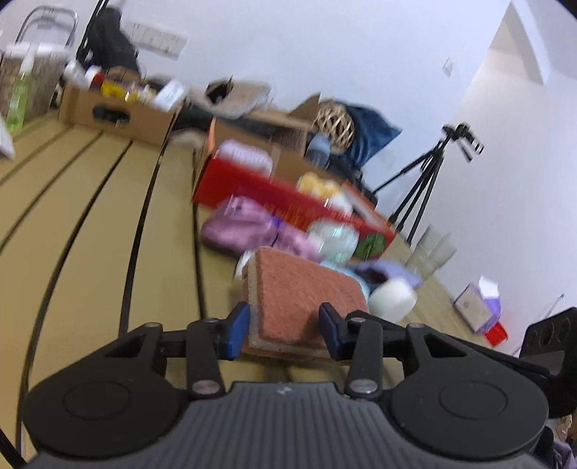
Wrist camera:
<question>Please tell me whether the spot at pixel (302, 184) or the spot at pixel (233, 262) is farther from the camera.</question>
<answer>The spot at pixel (302, 184)</answer>
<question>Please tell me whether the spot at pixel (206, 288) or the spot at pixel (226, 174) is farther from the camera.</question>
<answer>The spot at pixel (226, 174)</answer>
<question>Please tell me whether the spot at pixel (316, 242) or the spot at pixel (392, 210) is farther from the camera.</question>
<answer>The spot at pixel (392, 210)</answer>
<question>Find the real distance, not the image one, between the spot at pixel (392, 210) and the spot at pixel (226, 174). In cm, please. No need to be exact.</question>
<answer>144 cm</answer>
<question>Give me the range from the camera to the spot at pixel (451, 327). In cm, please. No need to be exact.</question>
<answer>43 cm</answer>
